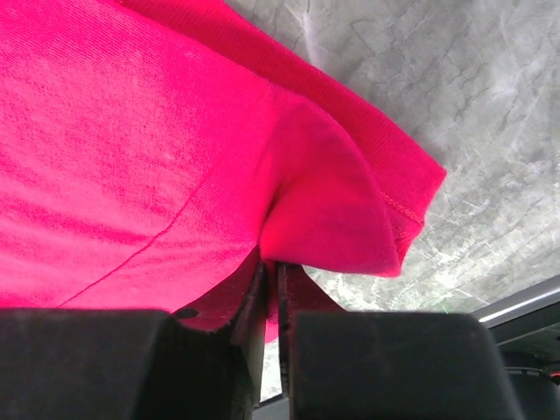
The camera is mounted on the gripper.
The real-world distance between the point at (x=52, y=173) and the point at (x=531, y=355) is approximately 149 mm.
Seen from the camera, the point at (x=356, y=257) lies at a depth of 130 mm.
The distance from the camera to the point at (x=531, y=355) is 32 mm.
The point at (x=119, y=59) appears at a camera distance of 100 mm.
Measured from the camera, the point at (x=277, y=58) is 97 mm away.
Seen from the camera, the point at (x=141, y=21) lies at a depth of 93 mm.
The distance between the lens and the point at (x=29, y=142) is 119 mm.
